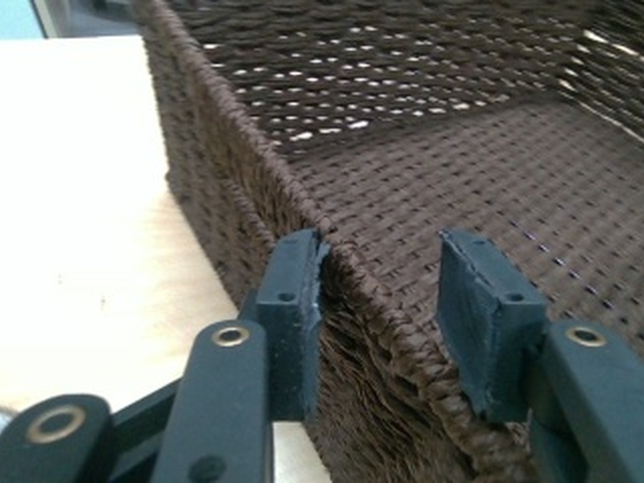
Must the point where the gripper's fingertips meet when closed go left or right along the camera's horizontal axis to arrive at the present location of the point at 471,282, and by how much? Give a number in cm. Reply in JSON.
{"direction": "right", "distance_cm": 2.0}

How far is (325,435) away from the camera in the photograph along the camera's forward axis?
16.9 centimetres

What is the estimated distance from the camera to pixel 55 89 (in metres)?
0.343

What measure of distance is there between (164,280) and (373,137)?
0.559 feet

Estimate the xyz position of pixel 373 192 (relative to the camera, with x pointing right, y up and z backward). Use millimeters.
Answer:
(32, 31, -272)

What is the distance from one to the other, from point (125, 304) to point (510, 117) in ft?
1.033

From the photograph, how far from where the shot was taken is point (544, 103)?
1.235ft

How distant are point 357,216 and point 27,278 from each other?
7.02 inches

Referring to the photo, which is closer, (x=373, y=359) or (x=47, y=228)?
(x=373, y=359)

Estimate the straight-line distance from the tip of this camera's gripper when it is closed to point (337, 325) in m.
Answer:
0.026

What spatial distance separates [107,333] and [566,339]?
0.205 metres

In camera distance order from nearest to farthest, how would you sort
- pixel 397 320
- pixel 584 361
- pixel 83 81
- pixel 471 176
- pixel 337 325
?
1. pixel 584 361
2. pixel 397 320
3. pixel 337 325
4. pixel 471 176
5. pixel 83 81

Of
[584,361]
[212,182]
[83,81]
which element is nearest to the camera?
[584,361]

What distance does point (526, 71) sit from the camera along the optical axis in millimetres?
369

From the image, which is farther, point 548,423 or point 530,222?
point 530,222

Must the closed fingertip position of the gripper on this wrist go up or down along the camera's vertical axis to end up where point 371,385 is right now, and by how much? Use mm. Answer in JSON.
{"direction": "down", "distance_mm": 38}

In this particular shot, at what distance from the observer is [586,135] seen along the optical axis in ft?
1.146

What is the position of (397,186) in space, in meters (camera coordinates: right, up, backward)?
(0.048, 0.036, -0.279)

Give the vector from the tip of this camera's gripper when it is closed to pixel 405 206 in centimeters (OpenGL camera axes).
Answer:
(4.4, 1.7, -16.0)

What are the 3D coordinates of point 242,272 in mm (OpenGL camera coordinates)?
(-35, -14, -193)

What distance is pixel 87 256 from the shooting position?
242 millimetres

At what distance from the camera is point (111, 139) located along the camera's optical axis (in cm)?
30.9

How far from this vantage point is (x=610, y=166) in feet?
1.063

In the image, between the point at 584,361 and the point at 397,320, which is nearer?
the point at 584,361

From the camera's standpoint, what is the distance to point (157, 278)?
0.237m

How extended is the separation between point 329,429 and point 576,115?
0.350 metres

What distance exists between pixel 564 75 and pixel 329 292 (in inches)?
15.44
